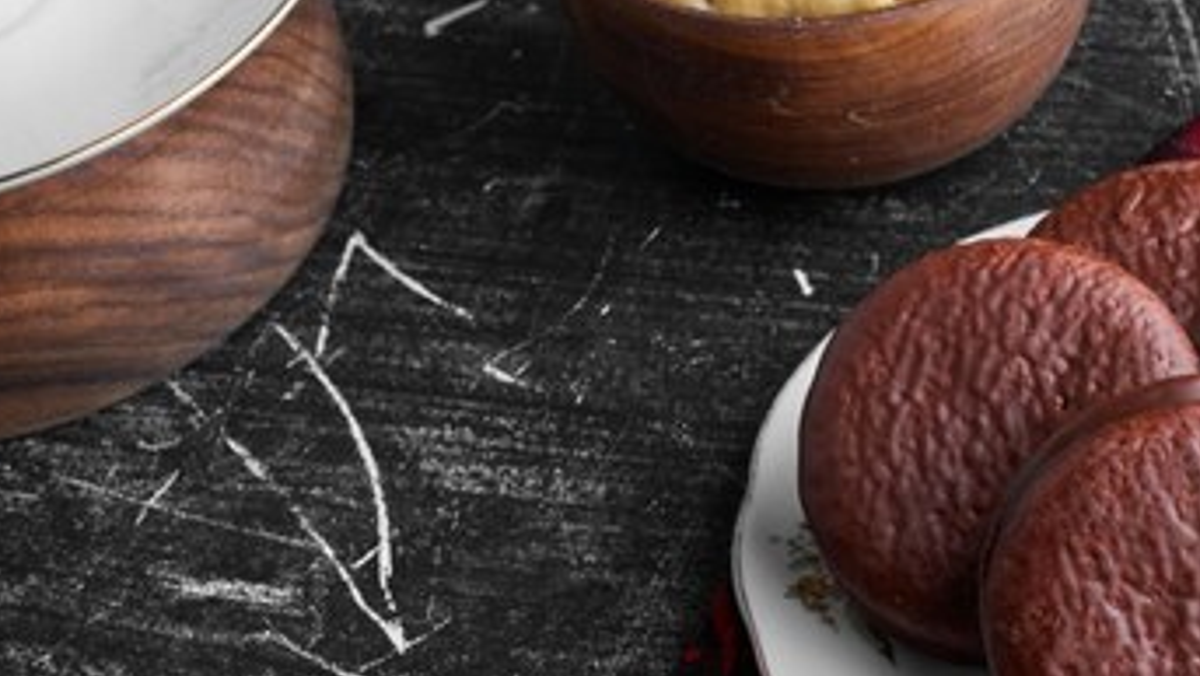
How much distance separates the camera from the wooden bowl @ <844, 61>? About 720mm
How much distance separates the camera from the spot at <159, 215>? About 722mm
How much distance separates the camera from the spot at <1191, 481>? About 616mm
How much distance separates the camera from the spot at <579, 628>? About 697mm
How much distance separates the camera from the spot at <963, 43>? About 728mm
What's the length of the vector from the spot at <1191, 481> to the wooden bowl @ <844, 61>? About 142mm
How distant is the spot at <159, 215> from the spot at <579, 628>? About 117mm
